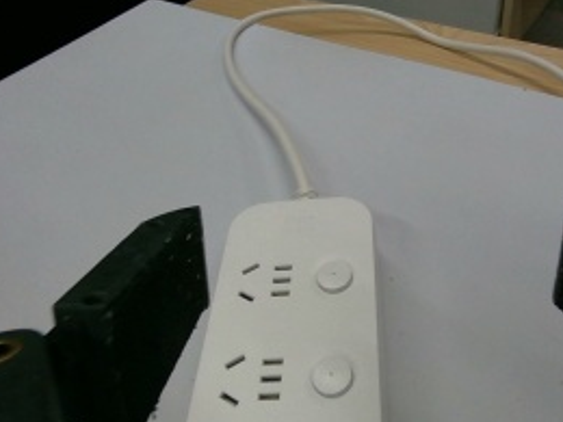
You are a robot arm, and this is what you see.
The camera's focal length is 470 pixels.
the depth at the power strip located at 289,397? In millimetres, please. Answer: About 161 mm from the camera.
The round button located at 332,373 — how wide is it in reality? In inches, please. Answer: Around 0.5 in, I'd say.
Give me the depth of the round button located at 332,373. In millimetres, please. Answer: Roughly 163 mm from the viewpoint.
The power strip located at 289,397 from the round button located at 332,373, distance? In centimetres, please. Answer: It comes to 1.7 cm.
